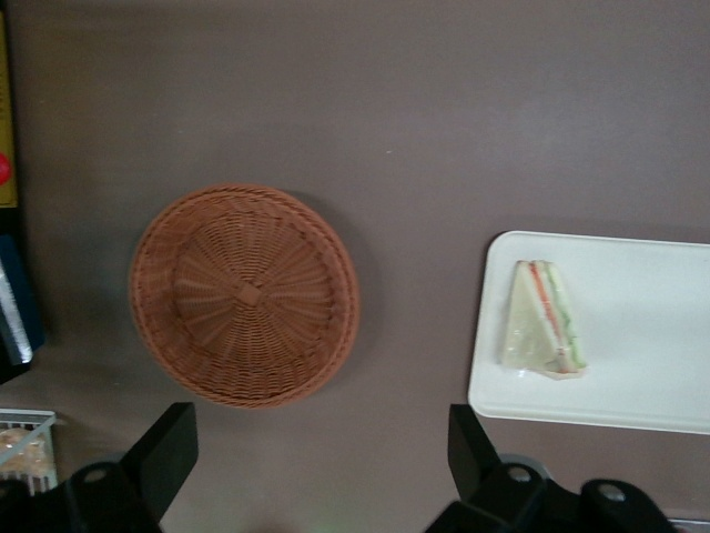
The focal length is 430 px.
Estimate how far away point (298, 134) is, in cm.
53.9
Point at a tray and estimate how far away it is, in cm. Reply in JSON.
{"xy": [639, 293], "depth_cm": 56.1}
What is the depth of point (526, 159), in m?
0.532
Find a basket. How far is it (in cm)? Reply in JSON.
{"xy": [245, 294], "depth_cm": 57.7}
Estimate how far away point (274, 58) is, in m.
0.521
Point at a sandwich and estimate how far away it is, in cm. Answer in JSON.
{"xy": [540, 339], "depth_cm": 58.0}
